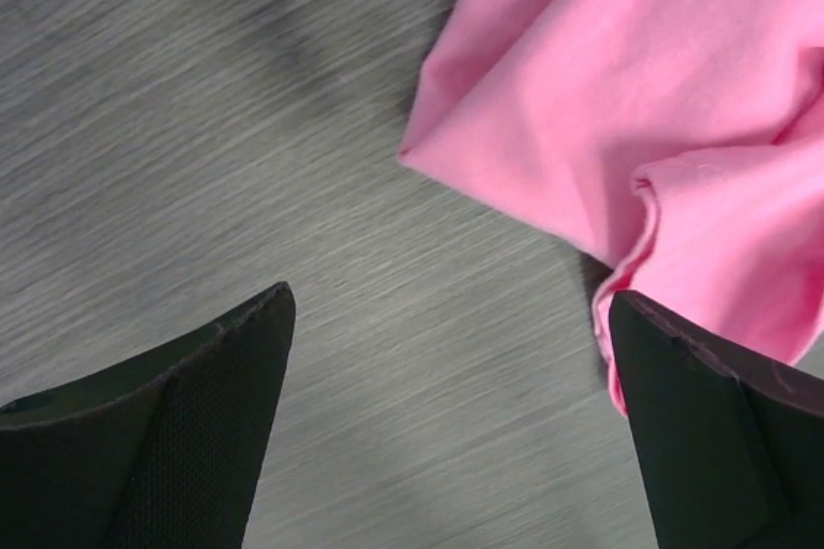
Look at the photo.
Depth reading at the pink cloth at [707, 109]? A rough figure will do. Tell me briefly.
That's 7 inches.
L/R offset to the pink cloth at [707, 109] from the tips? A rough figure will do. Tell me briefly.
Should be 3 inches to the right.
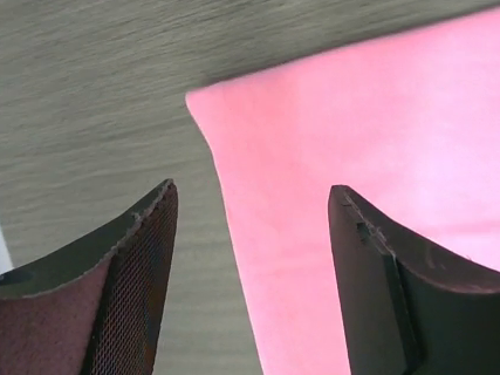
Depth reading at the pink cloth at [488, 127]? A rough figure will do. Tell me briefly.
That's 9 inches.
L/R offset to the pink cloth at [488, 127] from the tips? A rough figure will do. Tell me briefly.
Should be 4 inches to the right.
